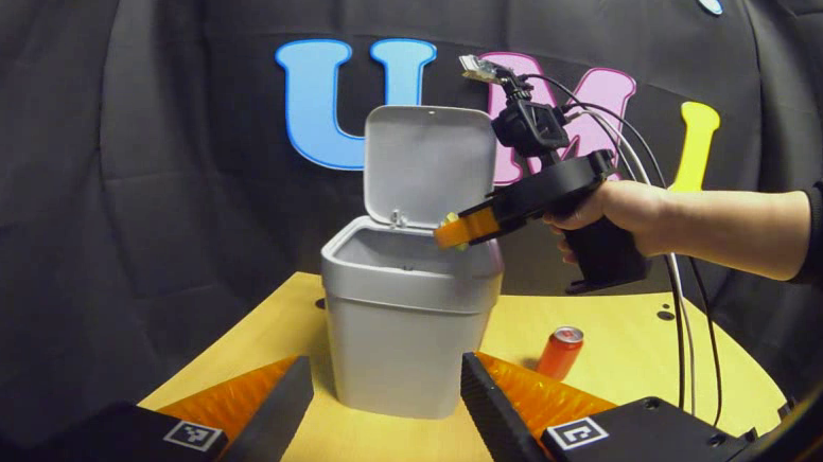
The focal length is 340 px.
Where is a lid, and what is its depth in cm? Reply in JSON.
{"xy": [426, 142], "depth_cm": 47.2}
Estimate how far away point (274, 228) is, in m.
0.81
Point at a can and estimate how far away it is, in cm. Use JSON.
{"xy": [568, 338], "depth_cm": 44.7}
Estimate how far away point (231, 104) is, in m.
0.70
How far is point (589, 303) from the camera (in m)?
0.73
